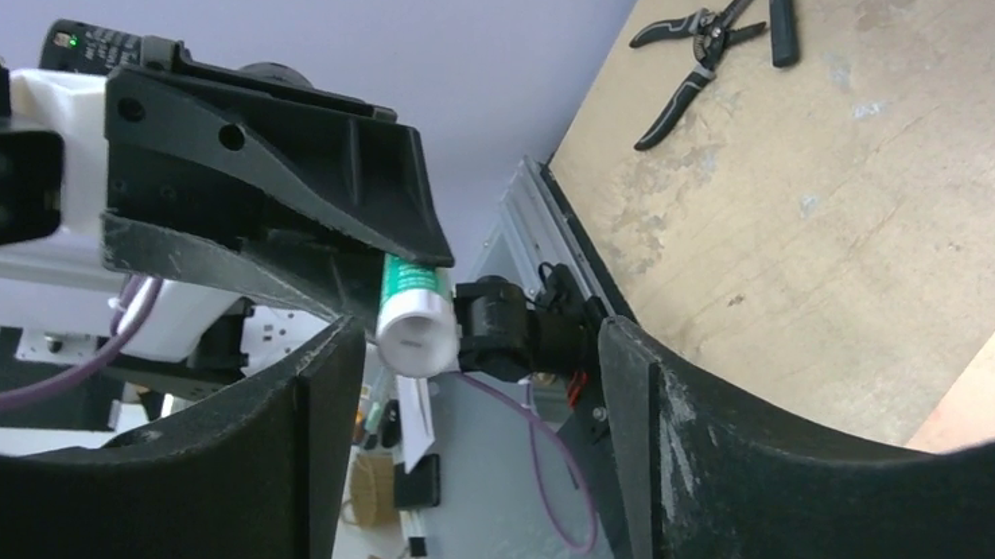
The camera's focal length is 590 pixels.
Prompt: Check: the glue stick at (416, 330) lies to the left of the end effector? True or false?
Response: True

